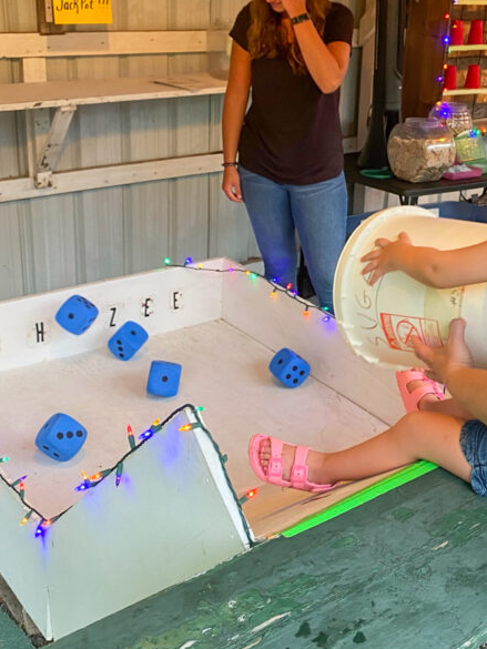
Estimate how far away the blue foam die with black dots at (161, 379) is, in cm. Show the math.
Opposite edges: (163, 360), (163, 398)
Actual size ≈ 11.2 cm
Size in the image = 398 - 360 = 38 px
Focal length ≈ 840 px
Depth = focal length · actual size / size in the image = 840 · 11.2 / 38 = 247.6 cm
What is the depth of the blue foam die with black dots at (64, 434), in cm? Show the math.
Opposite edges: (73, 418), (48, 457)
Actual size ≈ 12.0 cm
Size in the image = √((73 - 48)² + (457 - 418)²) = 46 px
Depth = focal length · actual size / size in the image = 840 · 12.0 / 46 = 219.1 cm
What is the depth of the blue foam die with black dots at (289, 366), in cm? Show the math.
Opposite edges: (273, 356), (305, 381)
Actual size ≈ 12.6 cm
Size in the image = √((305 - 273)² + (381 - 356)²) = 41 px
Depth = focal length · actual size / size in the image = 840 · 12.6 / 41 = 258.1 cm
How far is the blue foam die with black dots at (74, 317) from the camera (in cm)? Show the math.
Opposite edges: (88, 300), (65, 330)
Actual size ≈ 11.9 cm
Size in the image = √((88 - 65)² + (330 - 300)²) = 38 px
Depth = focal length · actual size / size in the image = 840 · 11.9 / 38 = 263.1 cm
